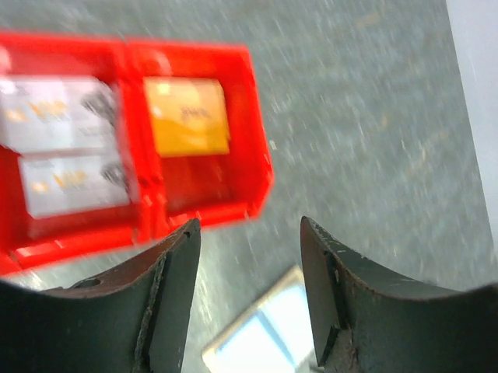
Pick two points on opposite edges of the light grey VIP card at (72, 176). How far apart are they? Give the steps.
Actual span ~ 5.3 cm
Endpoints: (70, 157), (78, 211)
Apparent span = sqrt((78 - 70)**2 + (211 - 157)**2) = 55 px
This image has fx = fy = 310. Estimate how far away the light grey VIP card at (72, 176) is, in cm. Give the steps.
Distance from the camera = focal length * actual span / apparent span = 310 * 5.3 / 55 = 29.9 cm
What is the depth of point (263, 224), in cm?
39.0
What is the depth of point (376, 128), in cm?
50.4
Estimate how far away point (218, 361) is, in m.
0.342
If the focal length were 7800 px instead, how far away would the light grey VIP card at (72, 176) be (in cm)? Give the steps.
Distance from the camera = focal length * actual span / apparent span = 7800 * 5.3 / 55 = 751.6 cm
